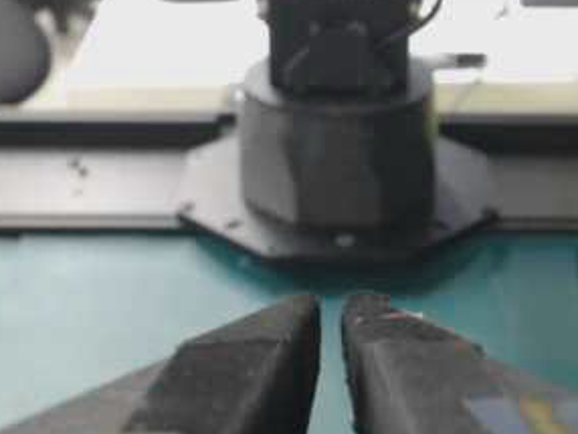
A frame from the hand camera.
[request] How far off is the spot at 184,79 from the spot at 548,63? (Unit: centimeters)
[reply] ~28.6 centimeters.
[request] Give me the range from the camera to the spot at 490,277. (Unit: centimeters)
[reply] ~67.9 centimeters.
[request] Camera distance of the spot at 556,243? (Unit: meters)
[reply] ~0.712 meters.
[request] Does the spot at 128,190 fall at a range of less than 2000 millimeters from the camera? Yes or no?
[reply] Yes.
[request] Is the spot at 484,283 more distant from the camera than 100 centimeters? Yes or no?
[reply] No.
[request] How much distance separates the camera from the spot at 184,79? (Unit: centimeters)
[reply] ~102.3 centimeters.
